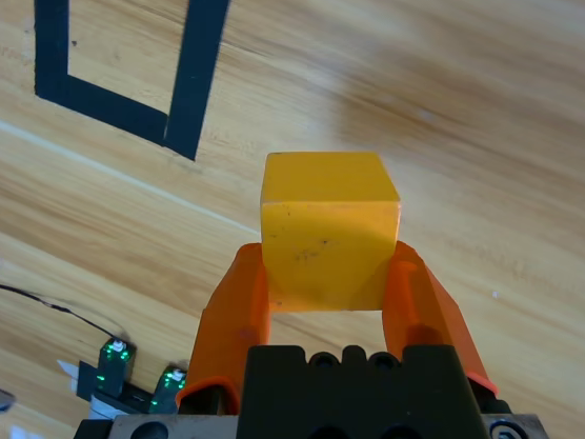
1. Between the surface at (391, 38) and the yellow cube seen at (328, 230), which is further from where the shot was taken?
surface at (391, 38)
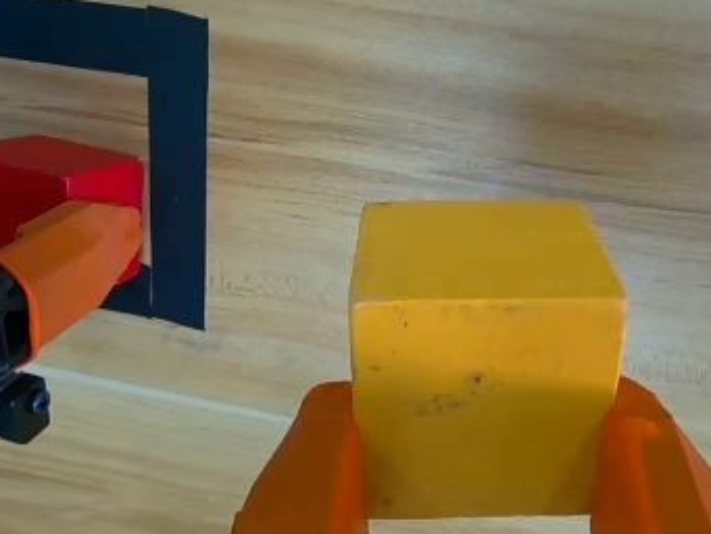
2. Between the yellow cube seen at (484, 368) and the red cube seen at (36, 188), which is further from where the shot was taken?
red cube
